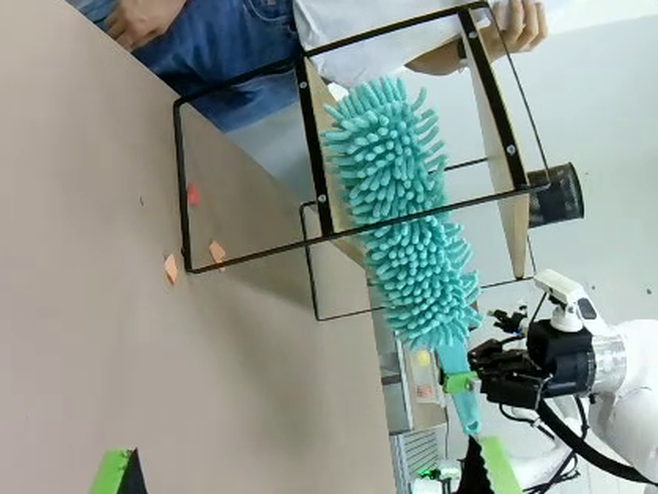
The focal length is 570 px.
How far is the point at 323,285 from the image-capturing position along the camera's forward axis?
100.0cm

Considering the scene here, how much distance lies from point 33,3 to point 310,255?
63.9 cm

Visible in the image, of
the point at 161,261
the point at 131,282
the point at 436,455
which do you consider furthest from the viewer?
the point at 436,455

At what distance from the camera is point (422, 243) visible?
21.53 inches

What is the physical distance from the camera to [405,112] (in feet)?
1.688

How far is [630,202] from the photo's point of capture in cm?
309.8

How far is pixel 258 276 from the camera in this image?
745mm

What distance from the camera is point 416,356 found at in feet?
7.506

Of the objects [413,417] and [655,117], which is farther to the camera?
[655,117]

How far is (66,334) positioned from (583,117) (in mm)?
2668

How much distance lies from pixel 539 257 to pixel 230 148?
9.380 feet

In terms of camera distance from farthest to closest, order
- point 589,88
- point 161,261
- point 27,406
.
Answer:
point 589,88 → point 161,261 → point 27,406

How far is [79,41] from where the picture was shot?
0.473 meters

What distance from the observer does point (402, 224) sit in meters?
0.541

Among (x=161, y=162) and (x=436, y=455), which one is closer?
(x=161, y=162)

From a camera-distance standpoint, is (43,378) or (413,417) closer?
(43,378)

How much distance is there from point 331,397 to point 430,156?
20.02 inches

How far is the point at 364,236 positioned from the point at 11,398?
0.353 m

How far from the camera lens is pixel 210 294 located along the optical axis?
0.600 m

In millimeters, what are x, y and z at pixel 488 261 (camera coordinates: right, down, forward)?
(902, 73, 3137)

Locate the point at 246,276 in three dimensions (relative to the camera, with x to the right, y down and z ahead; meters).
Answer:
(-0.102, 0.036, 0.702)

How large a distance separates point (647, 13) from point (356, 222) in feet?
6.393

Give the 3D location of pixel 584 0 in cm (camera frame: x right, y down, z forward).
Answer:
(93.6, -89.7, 179.7)
